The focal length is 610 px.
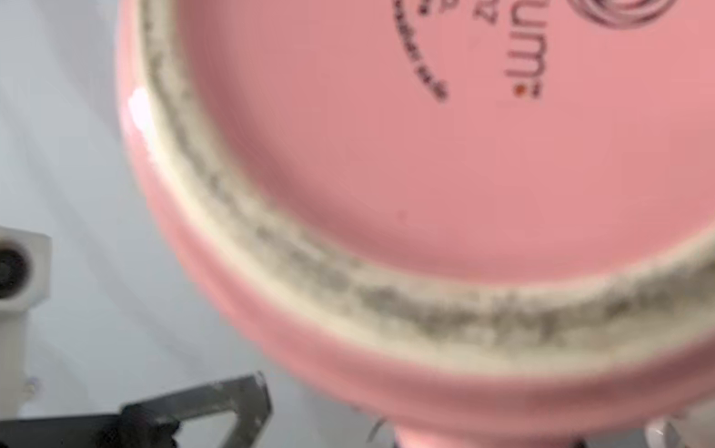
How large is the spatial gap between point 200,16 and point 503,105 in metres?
0.034

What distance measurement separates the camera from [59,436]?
0.270 meters

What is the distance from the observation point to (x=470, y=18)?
2.55 inches

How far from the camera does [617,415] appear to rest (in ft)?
0.188

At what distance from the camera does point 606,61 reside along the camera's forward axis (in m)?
0.060

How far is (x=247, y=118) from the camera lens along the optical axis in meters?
0.068

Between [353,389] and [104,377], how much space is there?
679 mm

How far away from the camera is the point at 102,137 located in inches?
27.00

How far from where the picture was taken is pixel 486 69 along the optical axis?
0.063 meters

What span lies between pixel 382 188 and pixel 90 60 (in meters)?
0.689

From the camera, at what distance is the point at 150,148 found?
0.068 m

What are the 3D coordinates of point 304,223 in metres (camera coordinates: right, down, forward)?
(-0.005, 0.000, 0.064)

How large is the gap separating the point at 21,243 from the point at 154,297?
42.5 cm

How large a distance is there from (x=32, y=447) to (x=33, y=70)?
19.57 inches

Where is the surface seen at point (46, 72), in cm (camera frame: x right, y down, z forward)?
(-29.8, -14.6, 66.6)

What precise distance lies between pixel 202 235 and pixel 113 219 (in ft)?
2.164

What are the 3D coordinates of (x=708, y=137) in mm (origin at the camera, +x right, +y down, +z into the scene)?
(35, -8, 56)

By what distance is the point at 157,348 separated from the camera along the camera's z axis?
70.6 cm
